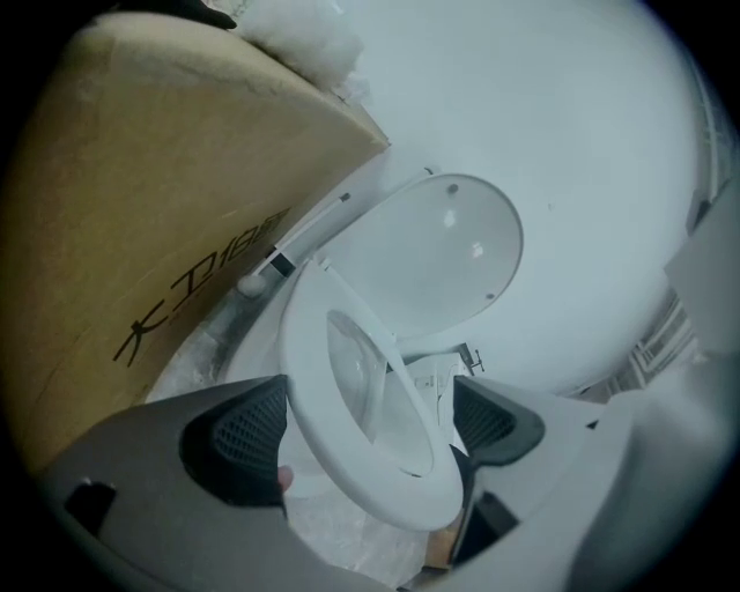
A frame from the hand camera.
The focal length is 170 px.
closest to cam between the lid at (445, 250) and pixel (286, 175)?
Pixel (286, 175) is closest.
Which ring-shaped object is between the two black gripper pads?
The white toilet seat
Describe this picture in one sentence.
A fisheye view between two grey gripper jaws with black pads shows a white toilet with its seat partly raised, beside a large cardboard box with black writing on it.
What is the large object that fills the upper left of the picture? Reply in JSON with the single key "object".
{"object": "cardboard box"}
